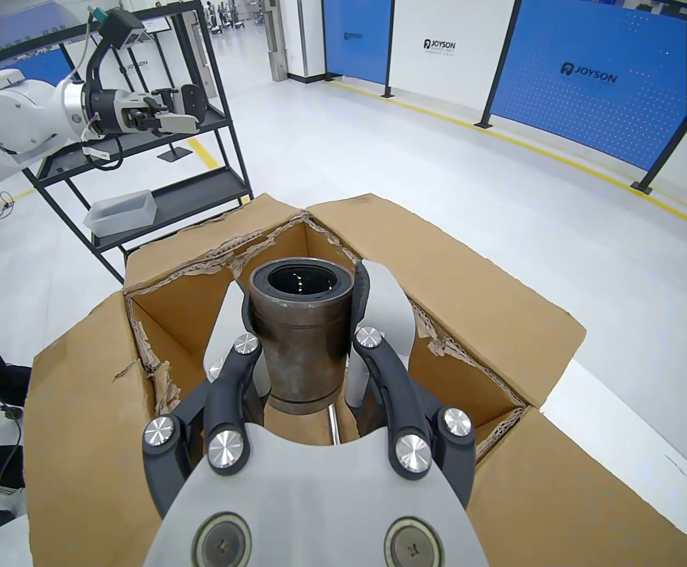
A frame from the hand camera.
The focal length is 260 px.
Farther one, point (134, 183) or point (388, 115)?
point (388, 115)
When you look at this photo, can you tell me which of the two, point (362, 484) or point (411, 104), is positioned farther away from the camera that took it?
point (411, 104)
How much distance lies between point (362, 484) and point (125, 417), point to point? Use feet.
0.7
